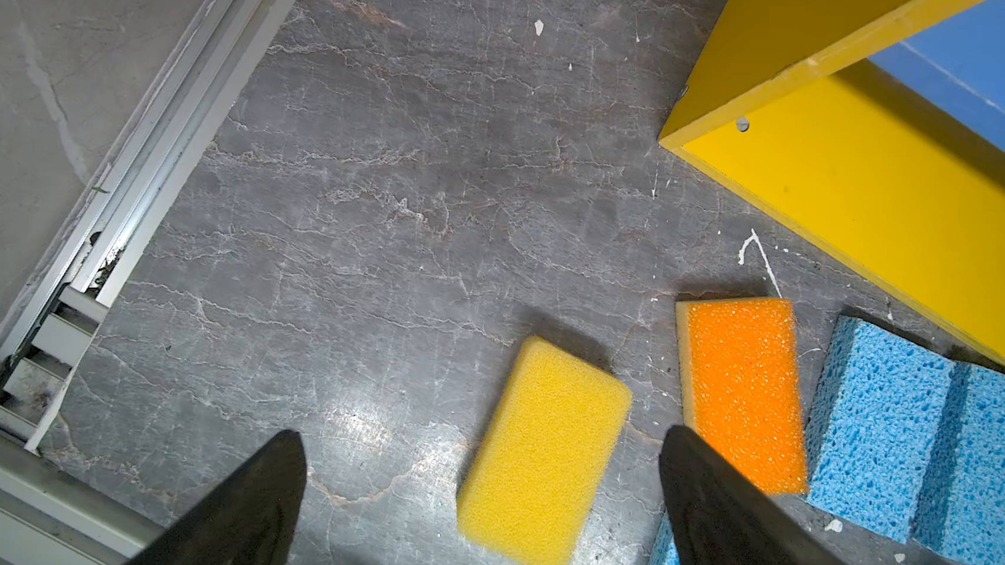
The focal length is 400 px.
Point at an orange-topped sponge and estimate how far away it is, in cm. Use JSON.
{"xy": [735, 334], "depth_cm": 25.3}
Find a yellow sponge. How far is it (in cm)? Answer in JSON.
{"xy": [527, 493], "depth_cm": 23.5}
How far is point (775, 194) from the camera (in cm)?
27.2
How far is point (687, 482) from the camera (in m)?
0.085
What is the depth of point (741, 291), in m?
0.277
